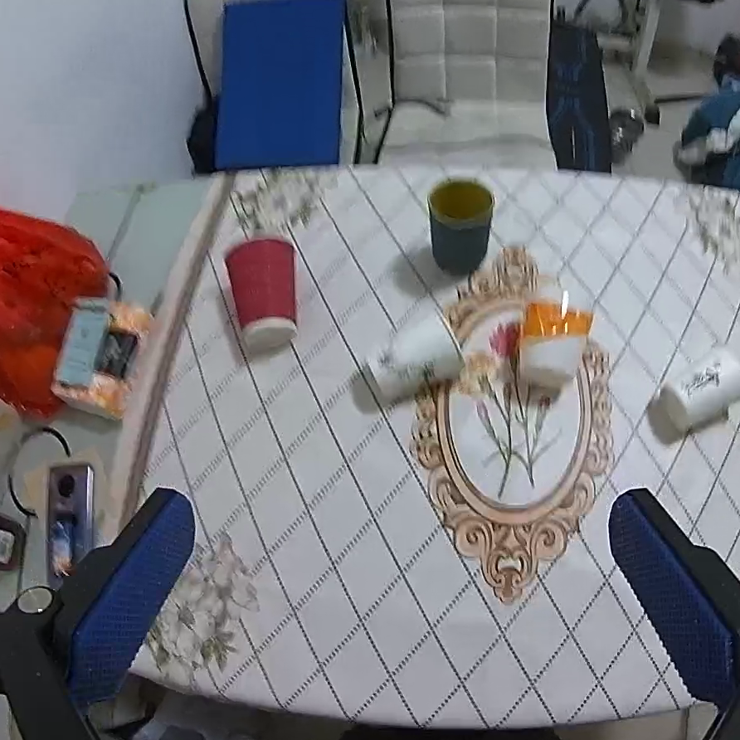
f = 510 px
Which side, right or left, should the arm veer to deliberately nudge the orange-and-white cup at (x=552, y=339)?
right
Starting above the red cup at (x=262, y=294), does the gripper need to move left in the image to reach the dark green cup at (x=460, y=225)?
no
